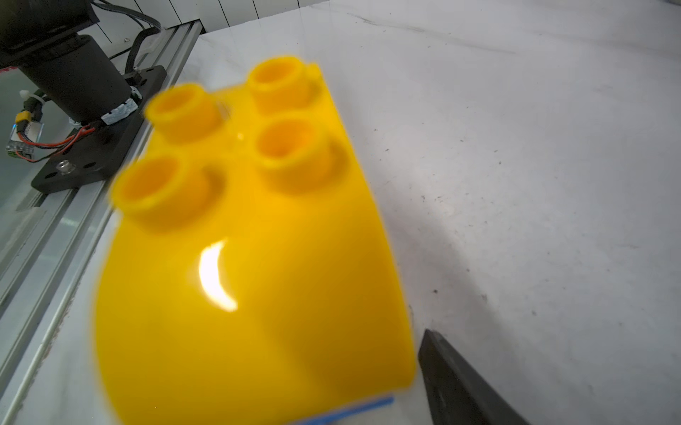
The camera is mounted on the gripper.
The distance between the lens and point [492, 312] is 4.1 in.
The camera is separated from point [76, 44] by 7.9 in.
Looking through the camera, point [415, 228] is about 5.2 in away.
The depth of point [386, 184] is 6.0 in.
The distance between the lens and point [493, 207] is 5.2 in.
